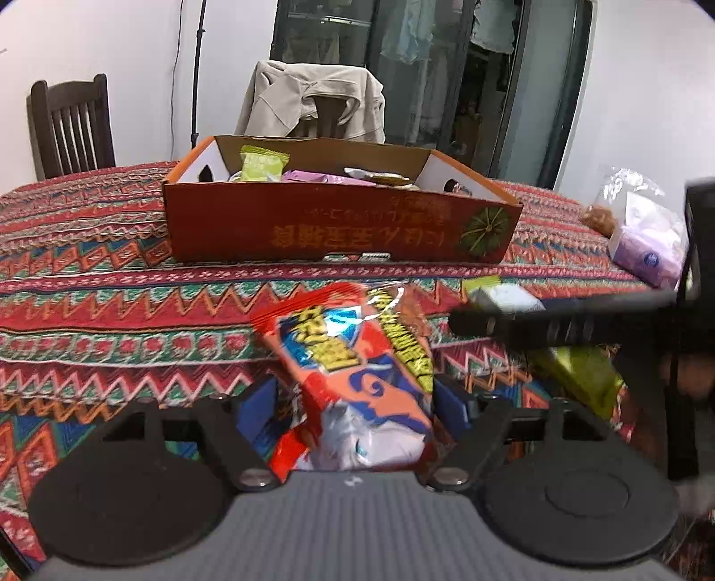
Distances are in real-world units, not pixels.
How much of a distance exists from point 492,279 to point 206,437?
290 mm

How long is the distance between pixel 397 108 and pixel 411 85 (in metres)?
0.232

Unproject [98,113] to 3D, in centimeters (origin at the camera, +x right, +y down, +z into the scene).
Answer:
(-79.6, -57.3, 68.3)

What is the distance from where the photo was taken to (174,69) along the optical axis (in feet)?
3.814

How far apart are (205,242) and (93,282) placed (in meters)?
0.107

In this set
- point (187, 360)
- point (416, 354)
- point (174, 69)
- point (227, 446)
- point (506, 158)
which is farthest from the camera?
point (506, 158)

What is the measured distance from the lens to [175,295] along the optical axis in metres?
0.220

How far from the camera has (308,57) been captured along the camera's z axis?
5.259 ft

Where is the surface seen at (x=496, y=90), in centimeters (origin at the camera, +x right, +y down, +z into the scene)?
(127.4, -186.7, 238.8)

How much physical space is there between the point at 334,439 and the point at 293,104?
1216 mm

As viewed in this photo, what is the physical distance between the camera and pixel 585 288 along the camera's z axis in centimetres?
32.7

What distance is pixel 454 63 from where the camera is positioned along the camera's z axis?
5.585ft

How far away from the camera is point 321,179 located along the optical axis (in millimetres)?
412

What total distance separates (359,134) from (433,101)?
1317mm

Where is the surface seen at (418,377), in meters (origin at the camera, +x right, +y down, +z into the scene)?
(0.026, 0.033, 0.134)

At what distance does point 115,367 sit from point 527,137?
109.75 inches

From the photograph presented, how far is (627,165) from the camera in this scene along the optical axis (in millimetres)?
1850

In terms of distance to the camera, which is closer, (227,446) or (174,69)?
(227,446)

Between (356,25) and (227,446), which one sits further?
(356,25)

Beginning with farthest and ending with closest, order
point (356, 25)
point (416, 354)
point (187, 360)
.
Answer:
point (356, 25) → point (187, 360) → point (416, 354)

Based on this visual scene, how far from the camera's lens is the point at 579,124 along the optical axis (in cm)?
201.4

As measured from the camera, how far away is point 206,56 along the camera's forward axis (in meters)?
1.224

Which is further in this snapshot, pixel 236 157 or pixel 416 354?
pixel 236 157
